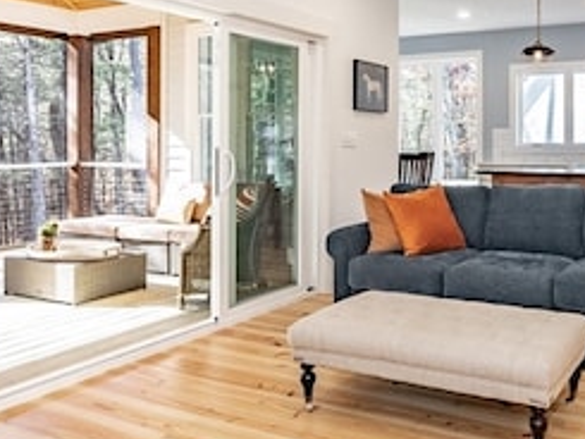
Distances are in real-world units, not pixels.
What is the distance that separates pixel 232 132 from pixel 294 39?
93cm

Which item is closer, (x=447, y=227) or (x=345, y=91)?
(x=447, y=227)

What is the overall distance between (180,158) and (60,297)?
1.99 m

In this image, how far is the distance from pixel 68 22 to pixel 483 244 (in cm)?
524

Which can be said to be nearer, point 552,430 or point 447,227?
point 552,430

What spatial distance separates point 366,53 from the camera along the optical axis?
562 cm

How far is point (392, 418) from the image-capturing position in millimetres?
3004

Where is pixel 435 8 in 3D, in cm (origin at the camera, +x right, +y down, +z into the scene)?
(161, -237, 733)

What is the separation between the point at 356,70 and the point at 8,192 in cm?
386

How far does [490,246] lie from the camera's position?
4.35 metres

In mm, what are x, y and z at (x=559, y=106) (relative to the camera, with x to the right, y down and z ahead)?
(3423, -1440, 8197)

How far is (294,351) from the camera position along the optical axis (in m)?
3.12

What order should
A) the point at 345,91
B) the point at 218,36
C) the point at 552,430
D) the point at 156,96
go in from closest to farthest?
the point at 552,430, the point at 218,36, the point at 345,91, the point at 156,96

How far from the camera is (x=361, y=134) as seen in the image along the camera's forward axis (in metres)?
5.64

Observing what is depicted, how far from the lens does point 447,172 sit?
928 cm

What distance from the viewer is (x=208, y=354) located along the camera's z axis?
4042mm

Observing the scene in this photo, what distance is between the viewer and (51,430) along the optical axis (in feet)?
10.3

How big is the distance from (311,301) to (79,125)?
12.5ft

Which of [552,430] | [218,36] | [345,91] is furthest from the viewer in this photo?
[345,91]

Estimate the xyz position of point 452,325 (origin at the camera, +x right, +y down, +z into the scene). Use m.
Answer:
(0.68, 0.44, 2.83)

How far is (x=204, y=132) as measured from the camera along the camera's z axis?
21.4 ft

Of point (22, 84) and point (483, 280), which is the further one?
point (22, 84)

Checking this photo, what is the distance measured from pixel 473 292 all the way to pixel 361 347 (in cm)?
108
